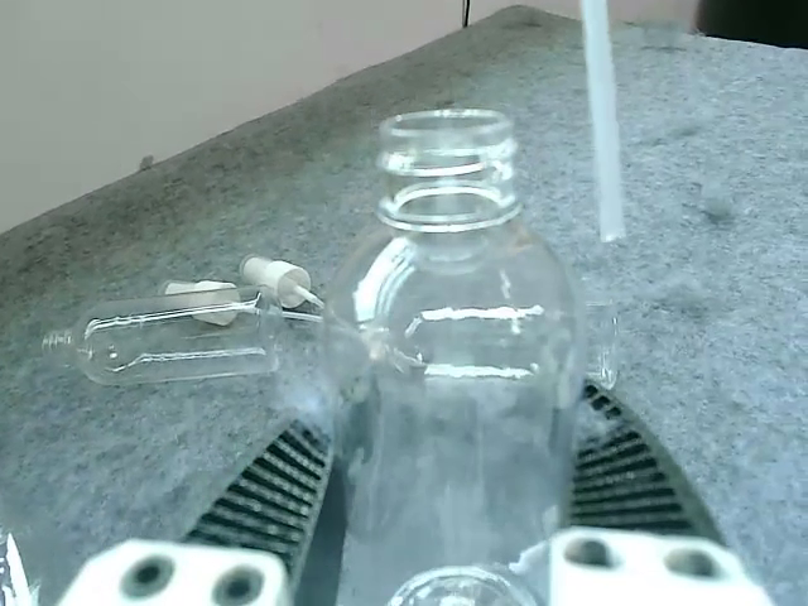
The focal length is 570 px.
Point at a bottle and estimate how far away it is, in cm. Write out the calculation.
Pixel: (206, 328)
Edge pixels: (43, 342), (282, 322)
Size in pixels = sqrt((282 - 43)^2 + (342 - 322)^2) = 240 px
True size: about 13.1 cm
Distance from the camera = focal length * true size / size in pixels = 570 * 13.1 / 240 = 31.1 cm
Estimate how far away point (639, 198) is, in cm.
35.1
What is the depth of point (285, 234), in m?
0.364
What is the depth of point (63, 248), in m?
0.376
